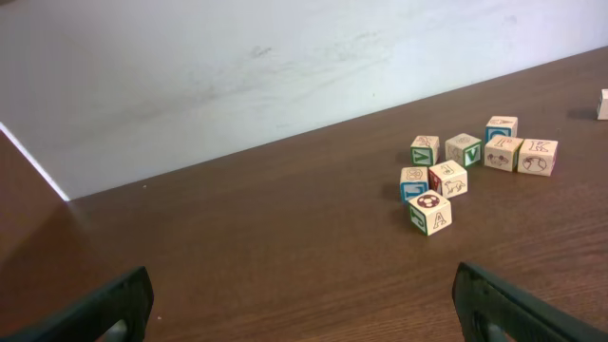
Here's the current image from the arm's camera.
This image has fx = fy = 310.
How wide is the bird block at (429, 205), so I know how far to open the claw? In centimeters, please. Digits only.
4
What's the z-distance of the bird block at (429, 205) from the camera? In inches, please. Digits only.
12
